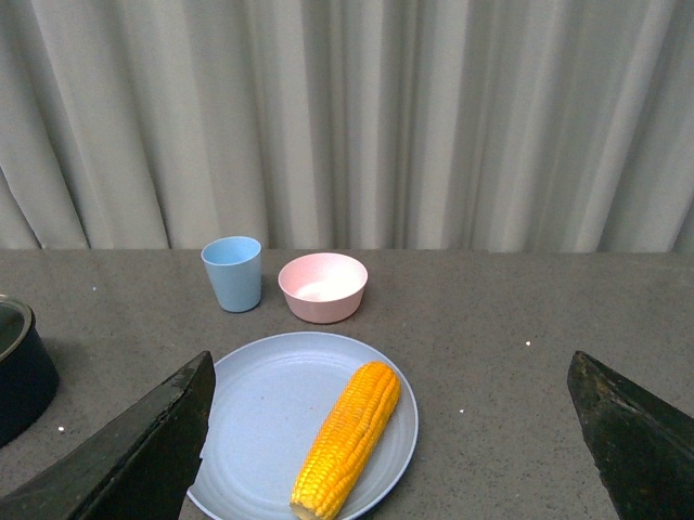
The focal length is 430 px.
How far is the plate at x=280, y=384 beyond where the jaws currently end, along the gripper axis? Reply in plain English.
=> 26.2 centimeters forward.
My fingers vs the plate: how far apart, left to right? Reply in plain English.
=> 8.1 centimeters left, approximately.
Measure how far the plate sits above or below the gripper's centerline in the wrist view. Reply in plain English.
=> A correction of 27.4 centimeters down.
